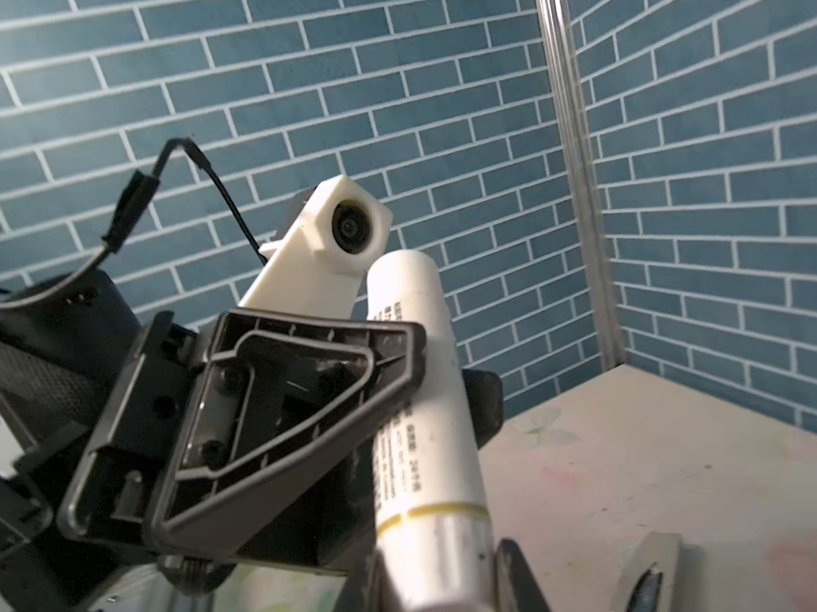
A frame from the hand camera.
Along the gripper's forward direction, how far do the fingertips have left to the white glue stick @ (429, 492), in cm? 0.6 cm
